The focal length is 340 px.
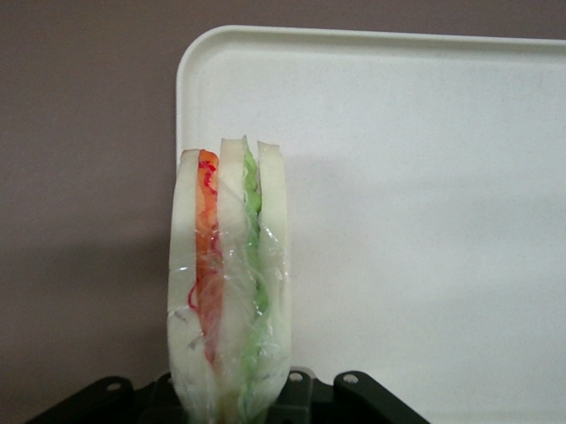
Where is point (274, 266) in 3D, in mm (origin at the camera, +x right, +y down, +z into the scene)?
(-4, 17, 113)

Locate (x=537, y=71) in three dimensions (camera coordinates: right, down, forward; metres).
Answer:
(0.165, -0.095, 0.224)

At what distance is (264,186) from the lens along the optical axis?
12.1 centimetres

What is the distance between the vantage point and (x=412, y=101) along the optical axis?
0.723ft

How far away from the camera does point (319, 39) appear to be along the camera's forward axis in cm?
21.4

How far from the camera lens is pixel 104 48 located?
21.0 cm

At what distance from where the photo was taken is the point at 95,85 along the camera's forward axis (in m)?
0.21

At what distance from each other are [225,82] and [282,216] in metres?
0.13

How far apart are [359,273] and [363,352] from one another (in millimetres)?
54

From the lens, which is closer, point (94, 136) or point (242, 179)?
point (242, 179)

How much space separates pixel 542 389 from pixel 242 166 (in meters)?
0.26

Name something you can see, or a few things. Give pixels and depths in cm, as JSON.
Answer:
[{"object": "sandwich", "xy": [230, 283], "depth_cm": 10.7}]

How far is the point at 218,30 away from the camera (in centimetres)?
20.5

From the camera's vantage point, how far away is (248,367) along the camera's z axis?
0.329 ft

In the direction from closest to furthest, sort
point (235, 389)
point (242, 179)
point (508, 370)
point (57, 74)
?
1. point (235, 389)
2. point (242, 179)
3. point (57, 74)
4. point (508, 370)

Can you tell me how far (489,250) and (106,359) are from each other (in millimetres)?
263

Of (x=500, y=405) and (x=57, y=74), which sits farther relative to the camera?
(x=500, y=405)

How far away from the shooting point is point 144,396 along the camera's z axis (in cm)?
10.5
